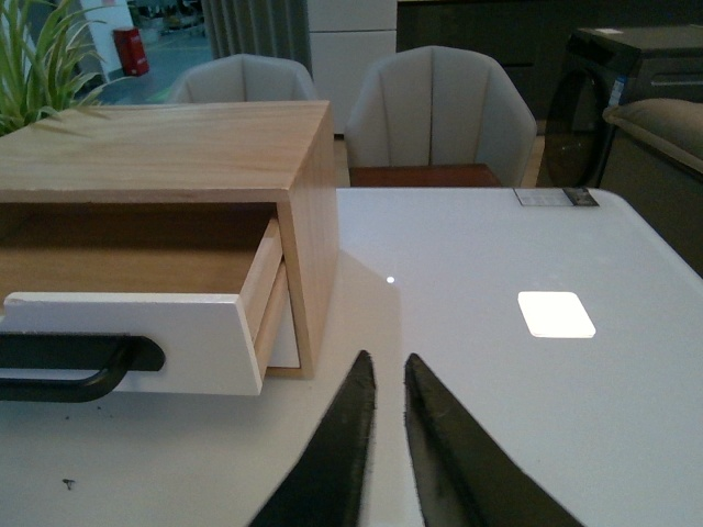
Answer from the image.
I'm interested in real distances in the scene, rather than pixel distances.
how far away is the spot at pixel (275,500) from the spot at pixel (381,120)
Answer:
About 119.0 centimeters, straight-line.
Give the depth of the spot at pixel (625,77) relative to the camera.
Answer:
About 151.5 centimeters from the camera.
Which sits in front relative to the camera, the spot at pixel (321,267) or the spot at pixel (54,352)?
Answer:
That would be the spot at pixel (54,352).
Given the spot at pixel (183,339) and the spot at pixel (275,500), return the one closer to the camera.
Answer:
The nearer one is the spot at pixel (275,500).
